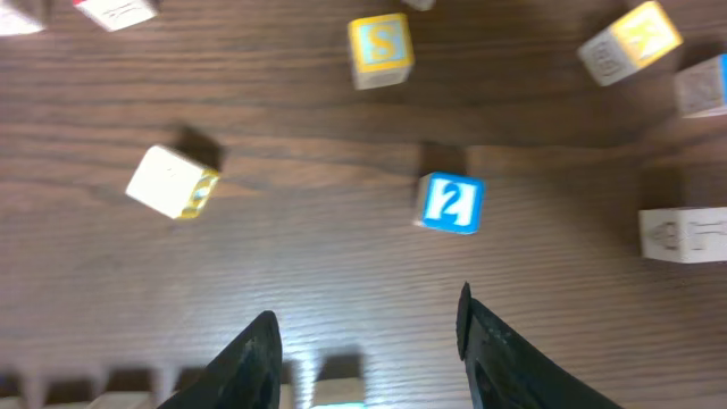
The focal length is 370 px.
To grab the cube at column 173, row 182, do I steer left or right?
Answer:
left
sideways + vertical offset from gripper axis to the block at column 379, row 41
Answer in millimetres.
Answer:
right: 10; up: 68
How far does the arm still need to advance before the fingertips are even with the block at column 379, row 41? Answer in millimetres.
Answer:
149
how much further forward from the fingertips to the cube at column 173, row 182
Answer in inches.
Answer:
4.3
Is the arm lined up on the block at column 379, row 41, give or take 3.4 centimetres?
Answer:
nope
